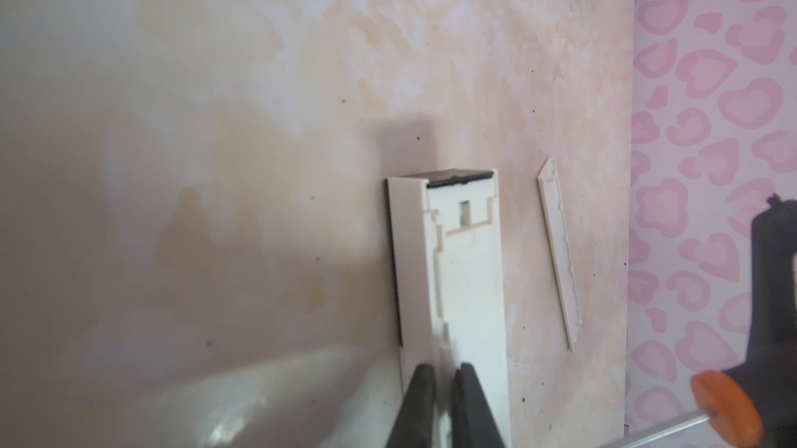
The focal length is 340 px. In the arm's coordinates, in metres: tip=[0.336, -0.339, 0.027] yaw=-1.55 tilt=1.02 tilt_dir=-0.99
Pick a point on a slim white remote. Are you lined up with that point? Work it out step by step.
Slim white remote: pixel (473, 287)
Going straight down, the gripper lands at: (385, 364)
Error right in the picture ≈ 0.010 m
Error up in the picture ≈ 0.025 m
Picture right, in the arm's axes = (cos(yaw), sin(yaw)) = (cos(-1.55), sin(-1.55)) = (0.021, -1.000)
Picture up, in the arm's axes = (-sin(yaw), cos(yaw)) = (1.000, 0.021)
Move = error right × picture right + error up × picture up = 0.010 × (0.021, -1.000) + 0.025 × (1.000, 0.021) = (0.025, -0.009) m
Goal = tip + move = (0.336, -0.339) + (0.025, -0.009) = (0.361, -0.348) m
Length of the move = √(0.025² + (-0.009)²) = 0.027 m
Lined up (within 0.02 m)? 0.027 ≥ 0.02, so no
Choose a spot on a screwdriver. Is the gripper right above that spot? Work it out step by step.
Screwdriver: pixel (725, 403)
Going straight down, the gripper lands at: (385, 364)
Error right in the picture ≈ 0.053 m
Error up in the picture ≈ -0.008 m
Picture right, in the arm's axes = (cos(yaw), sin(yaw)) = (cos(-1.55), sin(-1.55)) = (0.021, -1.000)
Picture up, in the arm's axes = (-sin(yaw), cos(yaw)) = (1.000, 0.021)
Move = error right × picture right + error up × picture up = 0.053 × (0.021, -1.000) + (-0.008) × (1.000, 0.021) = (-0.007, -0.053) m
Goal = tip + move = (0.336, -0.339) + (-0.007, -0.053) = (0.329, -0.392) m
Length of the move = √((-0.007)² + (-0.053)²) = 0.053 m
Lined up (within 0.02 m)? 0.053 ≥ 0.02, so no
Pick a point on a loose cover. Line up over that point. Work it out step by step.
Loose cover: pixel (559, 249)
Going straight down, the gripper lands at: (385, 364)
Error right in the picture ≈ 0.167 m
Error up in the picture ≈ 0.014 m
Picture right, in the arm's axes = (cos(yaw), sin(yaw)) = (cos(-1.55), sin(-1.55)) = (0.021, -1.000)
Picture up, in the arm's axes = (-sin(yaw), cos(yaw)) = (1.000, 0.021)
Move = error right × picture right + error up × picture up = 0.167 × (0.021, -1.000) + 0.014 × (1.000, 0.021) = (0.018, -0.167) m
Goal = tip + move = (0.336, -0.339) + (0.018, -0.167) = (0.354, -0.506) m
Length of the move = √(0.018² + (-0.167)²) = 0.168 m
Lined up already (within 0.02 m)? 0.168 ≥ 0.02, so no
